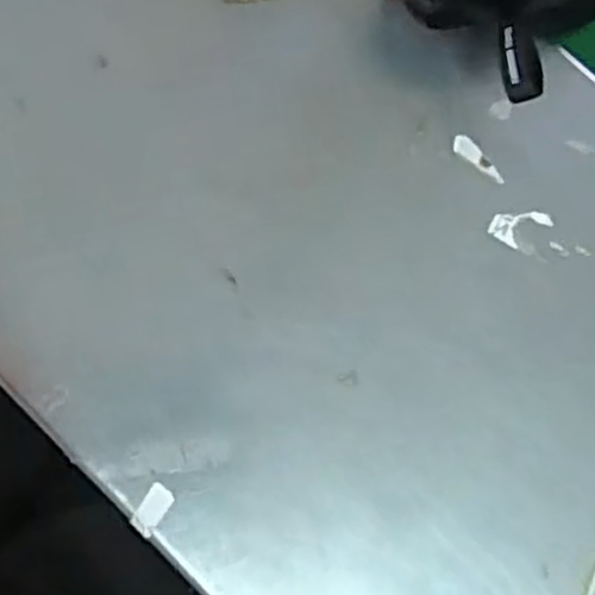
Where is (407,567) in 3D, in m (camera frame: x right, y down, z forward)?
(0.037, 0.090, 0.310)

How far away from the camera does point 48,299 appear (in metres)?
0.31

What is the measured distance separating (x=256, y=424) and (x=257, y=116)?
113 millimetres

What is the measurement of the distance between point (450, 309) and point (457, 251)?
0.02 meters

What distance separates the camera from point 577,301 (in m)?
0.33

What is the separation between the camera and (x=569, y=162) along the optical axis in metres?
0.33

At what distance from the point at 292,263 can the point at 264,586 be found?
0.361 ft

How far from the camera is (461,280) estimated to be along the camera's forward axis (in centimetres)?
32.2

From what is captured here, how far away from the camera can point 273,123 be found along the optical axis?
12.62 inches

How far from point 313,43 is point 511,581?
20.4 cm

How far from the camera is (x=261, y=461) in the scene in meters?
0.31

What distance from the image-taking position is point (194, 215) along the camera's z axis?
0.32 m

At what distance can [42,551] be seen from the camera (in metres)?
0.41

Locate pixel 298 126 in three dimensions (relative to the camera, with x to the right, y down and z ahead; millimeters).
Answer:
(0, -65, 321)

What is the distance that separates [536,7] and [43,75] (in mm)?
181

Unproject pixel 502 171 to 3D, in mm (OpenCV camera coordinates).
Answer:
(78, -48, 328)

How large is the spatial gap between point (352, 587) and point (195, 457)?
0.07m

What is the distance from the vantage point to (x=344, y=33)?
1.063 feet
